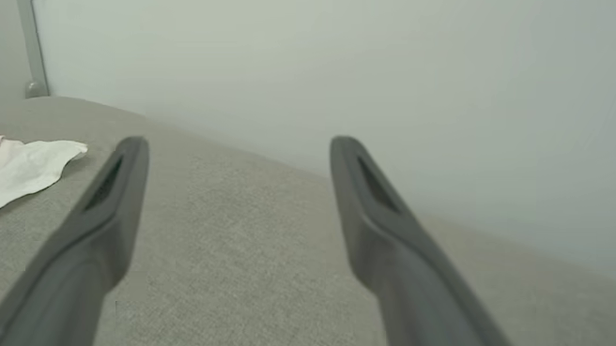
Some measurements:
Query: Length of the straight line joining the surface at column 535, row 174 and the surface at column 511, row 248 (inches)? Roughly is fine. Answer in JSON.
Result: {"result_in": 7}
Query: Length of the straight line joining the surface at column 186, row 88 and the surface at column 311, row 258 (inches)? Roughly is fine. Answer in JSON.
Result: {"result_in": 19}
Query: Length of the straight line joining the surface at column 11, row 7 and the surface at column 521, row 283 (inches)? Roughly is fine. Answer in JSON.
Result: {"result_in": 38}
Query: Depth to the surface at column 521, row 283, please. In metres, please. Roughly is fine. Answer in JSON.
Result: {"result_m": 0.39}
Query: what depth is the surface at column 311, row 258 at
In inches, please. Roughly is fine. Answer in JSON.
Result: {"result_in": 15}
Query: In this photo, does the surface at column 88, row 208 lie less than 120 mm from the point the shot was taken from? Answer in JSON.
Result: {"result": true}
